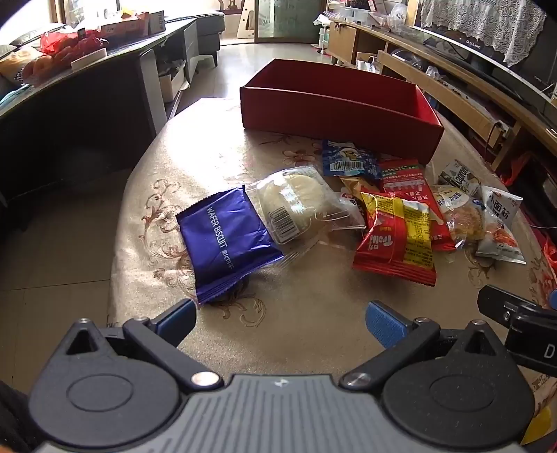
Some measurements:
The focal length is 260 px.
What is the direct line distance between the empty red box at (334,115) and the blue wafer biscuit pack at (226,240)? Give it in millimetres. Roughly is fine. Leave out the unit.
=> 219
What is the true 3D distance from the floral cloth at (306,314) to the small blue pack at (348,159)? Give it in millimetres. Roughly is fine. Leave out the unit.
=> 182
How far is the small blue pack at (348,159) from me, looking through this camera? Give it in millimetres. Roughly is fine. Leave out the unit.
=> 282
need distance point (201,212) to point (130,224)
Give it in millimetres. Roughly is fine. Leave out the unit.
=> 90
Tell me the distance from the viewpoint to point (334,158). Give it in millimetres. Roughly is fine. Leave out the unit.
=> 292
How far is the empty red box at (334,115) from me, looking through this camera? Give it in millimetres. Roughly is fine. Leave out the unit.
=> 303
